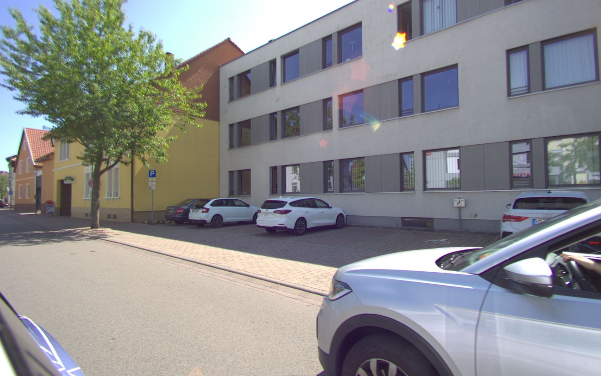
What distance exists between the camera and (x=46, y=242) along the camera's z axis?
447 inches

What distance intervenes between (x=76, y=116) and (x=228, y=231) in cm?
931

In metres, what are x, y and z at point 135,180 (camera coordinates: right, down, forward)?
(-9.55, -0.36, 18.60)

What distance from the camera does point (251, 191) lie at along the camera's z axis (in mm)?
20403

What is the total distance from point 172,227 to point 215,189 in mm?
6870

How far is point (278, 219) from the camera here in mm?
11500

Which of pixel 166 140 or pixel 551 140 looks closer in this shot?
pixel 551 140

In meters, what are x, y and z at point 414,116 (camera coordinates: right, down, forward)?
(5.14, -2.98, 13.49)

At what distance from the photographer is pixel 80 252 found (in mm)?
8752

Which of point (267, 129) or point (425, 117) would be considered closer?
point (425, 117)

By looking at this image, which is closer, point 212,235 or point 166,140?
point 212,235

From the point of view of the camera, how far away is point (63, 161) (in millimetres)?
27884

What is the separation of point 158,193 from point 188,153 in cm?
330

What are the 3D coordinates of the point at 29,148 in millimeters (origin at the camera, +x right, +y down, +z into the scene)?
(-31903, -4489, 37455)

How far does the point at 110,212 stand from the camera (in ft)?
68.1

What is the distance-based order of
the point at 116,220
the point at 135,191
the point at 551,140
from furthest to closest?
the point at 116,220
the point at 135,191
the point at 551,140

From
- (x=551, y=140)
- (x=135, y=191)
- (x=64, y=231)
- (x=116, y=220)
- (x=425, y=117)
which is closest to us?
(x=551, y=140)

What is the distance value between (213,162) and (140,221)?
6310 millimetres

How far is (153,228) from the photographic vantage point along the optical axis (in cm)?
1584

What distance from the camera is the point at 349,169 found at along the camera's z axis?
20081 mm

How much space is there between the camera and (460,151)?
12406 millimetres

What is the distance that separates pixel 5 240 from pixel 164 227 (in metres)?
6.12

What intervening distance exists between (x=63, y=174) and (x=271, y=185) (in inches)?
823
